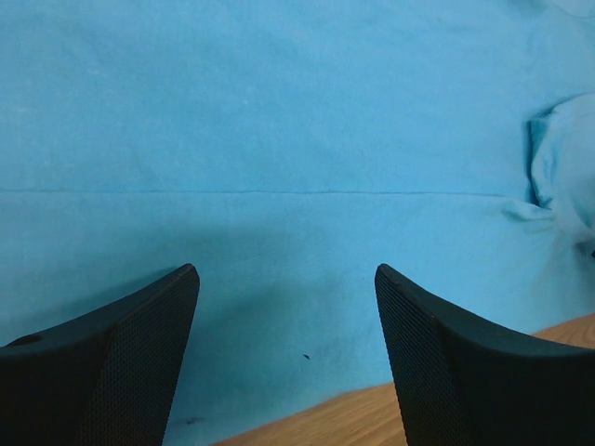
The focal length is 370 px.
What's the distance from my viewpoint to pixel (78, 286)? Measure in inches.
I'd estimate 5.3 inches.
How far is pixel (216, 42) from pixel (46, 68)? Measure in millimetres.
About 71 millimetres.
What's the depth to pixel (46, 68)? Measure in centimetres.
I'd say 13.6 centimetres.
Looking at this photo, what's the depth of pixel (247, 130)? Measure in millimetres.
175 millimetres, roughly.
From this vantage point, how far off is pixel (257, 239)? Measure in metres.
That's 0.173 metres.
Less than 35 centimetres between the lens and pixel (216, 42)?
Yes.
